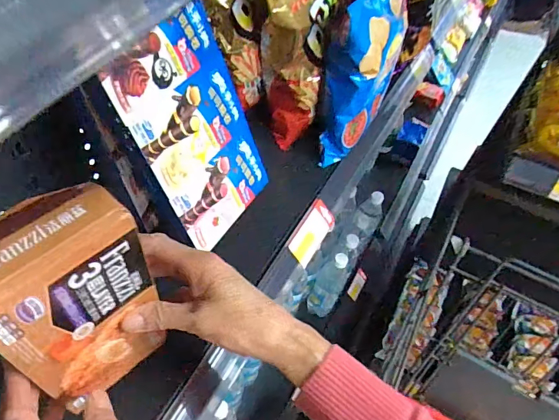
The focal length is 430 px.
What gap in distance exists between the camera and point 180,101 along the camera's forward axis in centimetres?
41.7

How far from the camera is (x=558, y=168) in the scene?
0.631 meters

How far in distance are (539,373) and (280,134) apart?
2.790 ft

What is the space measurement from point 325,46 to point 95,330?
1.411 feet

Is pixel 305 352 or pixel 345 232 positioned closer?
pixel 305 352

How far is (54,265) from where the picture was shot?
22.7 cm

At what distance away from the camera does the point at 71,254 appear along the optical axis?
0.769ft

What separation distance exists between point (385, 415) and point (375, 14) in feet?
1.324

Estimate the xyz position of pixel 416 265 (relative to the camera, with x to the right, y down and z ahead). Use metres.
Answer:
(0.362, 0.150, 1.181)

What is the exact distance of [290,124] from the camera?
599 mm

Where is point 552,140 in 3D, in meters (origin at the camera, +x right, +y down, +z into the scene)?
(0.364, -0.091, 0.628)

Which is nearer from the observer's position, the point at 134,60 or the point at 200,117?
the point at 134,60

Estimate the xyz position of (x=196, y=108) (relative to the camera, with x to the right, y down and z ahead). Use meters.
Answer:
(-0.086, -0.102, 0.435)

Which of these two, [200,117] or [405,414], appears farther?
[200,117]

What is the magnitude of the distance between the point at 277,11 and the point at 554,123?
1.367 feet

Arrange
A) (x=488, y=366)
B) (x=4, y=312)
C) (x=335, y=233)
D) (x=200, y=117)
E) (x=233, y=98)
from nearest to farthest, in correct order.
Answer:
(x=4, y=312)
(x=200, y=117)
(x=233, y=98)
(x=488, y=366)
(x=335, y=233)

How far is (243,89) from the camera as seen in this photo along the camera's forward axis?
1.965 feet

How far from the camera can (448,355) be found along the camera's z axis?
78.8 cm

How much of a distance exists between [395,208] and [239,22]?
87.2cm

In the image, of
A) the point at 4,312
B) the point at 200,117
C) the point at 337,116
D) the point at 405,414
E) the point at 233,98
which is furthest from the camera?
the point at 337,116

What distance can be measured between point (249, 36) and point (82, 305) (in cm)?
42.2

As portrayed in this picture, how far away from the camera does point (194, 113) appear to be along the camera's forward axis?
43.5cm

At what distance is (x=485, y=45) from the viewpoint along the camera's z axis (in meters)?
2.434
